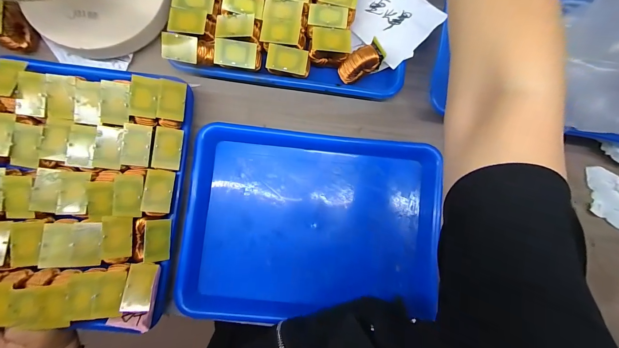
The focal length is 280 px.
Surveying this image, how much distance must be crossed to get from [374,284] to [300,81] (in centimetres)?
29.8

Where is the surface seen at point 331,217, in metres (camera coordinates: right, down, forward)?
(0.031, 0.062, 0.392)

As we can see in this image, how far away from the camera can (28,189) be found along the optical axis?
317mm

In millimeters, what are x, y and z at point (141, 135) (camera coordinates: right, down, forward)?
(-202, -47, 332)

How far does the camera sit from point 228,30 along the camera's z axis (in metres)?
0.352

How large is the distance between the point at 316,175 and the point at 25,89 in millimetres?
362

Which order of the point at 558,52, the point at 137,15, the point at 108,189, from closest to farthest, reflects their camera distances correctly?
the point at 558,52, the point at 108,189, the point at 137,15

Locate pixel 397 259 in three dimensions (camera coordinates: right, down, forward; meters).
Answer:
(0.120, 0.118, 0.379)

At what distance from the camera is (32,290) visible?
1.029 ft

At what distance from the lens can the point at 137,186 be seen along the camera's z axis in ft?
1.104

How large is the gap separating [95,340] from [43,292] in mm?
564

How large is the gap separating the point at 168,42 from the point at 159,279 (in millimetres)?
295

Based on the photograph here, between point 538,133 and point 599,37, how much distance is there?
0.571 feet

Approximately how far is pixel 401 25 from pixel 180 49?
11.72 inches

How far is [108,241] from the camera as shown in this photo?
12.76 inches

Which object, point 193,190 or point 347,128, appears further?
point 347,128

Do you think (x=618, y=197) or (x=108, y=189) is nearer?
(x=108, y=189)

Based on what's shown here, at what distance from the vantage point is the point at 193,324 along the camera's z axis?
933 millimetres

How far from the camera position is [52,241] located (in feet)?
1.038

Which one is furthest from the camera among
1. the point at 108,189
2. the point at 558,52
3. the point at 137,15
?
the point at 137,15

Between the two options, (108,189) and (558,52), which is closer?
(558,52)

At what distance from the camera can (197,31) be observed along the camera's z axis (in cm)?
34.6

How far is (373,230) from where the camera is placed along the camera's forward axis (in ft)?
1.281
